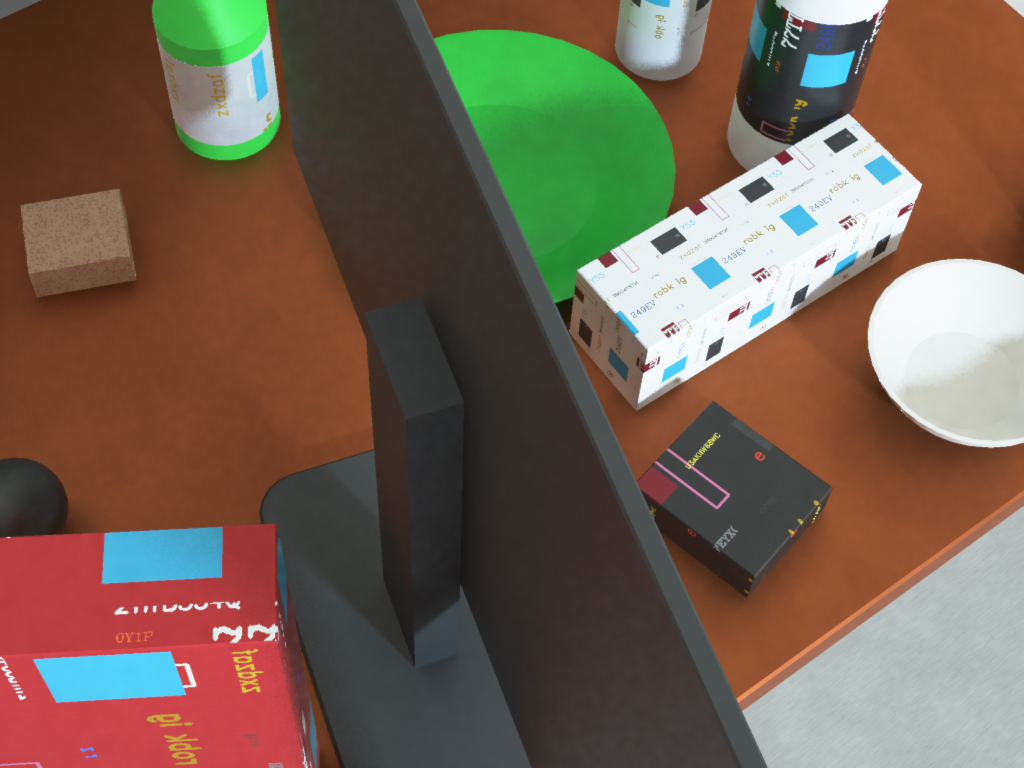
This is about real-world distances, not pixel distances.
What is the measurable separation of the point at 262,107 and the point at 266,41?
50 mm

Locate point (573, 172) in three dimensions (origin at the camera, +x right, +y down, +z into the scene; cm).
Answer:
(4.0, -13.8, 110.2)

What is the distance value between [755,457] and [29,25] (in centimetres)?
58.2

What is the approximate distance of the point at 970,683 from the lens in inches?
75.76

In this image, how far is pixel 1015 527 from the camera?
6.659 feet

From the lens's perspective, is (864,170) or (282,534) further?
(864,170)

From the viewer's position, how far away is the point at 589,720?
2.094ft

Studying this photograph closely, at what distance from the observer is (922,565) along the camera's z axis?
96.9 cm

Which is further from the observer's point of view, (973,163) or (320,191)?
(973,163)

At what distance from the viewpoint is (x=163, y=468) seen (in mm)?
984

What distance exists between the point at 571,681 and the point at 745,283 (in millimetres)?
391

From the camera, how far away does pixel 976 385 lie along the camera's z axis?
1028 mm

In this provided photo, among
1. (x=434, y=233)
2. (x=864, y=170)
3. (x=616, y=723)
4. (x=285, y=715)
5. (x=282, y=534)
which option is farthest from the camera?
(x=864, y=170)

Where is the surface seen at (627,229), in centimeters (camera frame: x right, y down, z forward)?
(7.3, -9.7, 106.5)

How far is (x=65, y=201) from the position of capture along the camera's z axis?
1.047 metres

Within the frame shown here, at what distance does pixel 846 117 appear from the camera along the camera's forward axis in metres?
1.049

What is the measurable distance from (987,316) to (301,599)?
454 mm
